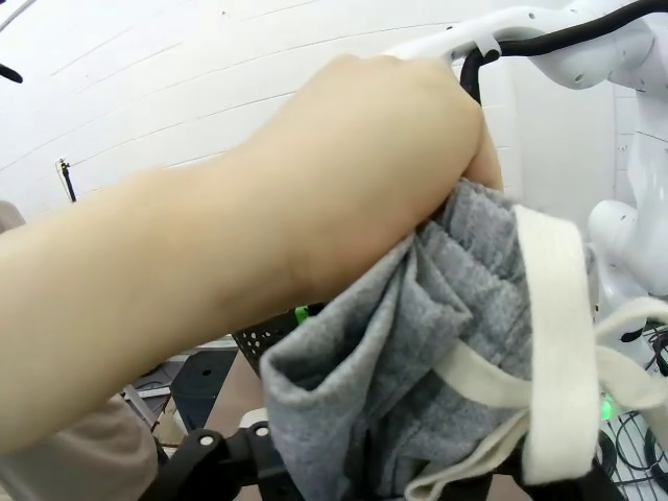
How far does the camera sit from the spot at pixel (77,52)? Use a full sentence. The estimated depth of the spot at pixel (77,52) from the camera is 4.9 feet.
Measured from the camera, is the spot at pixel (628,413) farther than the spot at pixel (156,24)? No.
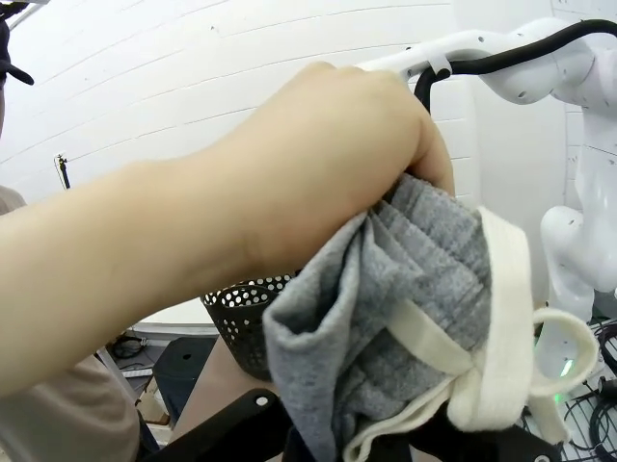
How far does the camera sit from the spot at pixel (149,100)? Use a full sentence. The estimated depth of the spot at pixel (149,100) from the camera is 5.4 feet.
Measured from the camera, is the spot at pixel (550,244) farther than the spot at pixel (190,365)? No.
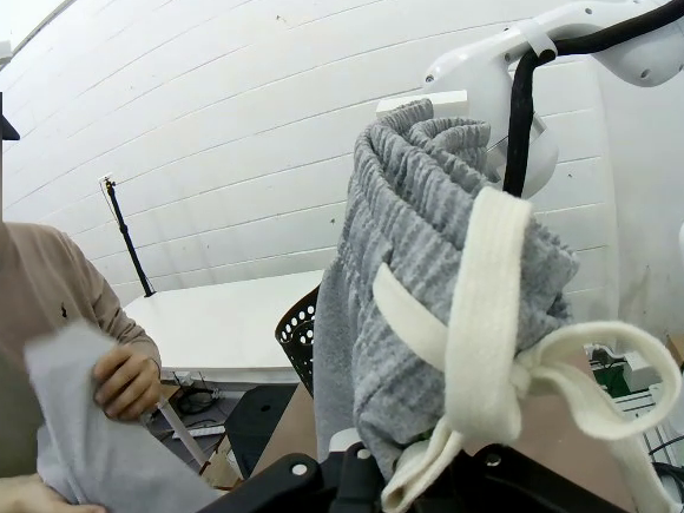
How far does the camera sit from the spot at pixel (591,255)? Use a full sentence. The estimated depth of the spot at pixel (591,255) from the camera is 5.1 feet.
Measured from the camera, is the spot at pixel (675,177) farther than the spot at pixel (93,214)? No.
